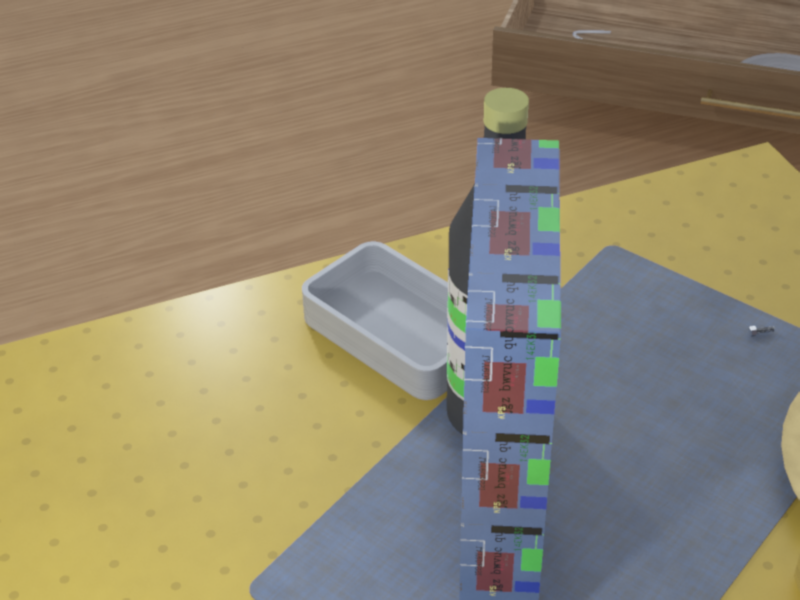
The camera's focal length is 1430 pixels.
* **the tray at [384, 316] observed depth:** 1.25 m
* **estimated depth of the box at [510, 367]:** 0.82 m
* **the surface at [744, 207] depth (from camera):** 1.36 m
